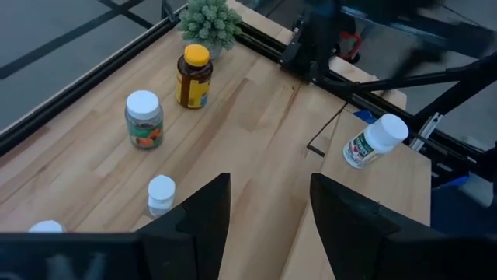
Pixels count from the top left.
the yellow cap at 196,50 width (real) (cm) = 4.7
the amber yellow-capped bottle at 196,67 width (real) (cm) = 6.7
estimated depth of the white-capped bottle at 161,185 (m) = 0.386
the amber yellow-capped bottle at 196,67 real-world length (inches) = 5.5
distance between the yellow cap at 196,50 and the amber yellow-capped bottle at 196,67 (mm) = 31
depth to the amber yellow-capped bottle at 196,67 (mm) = 488
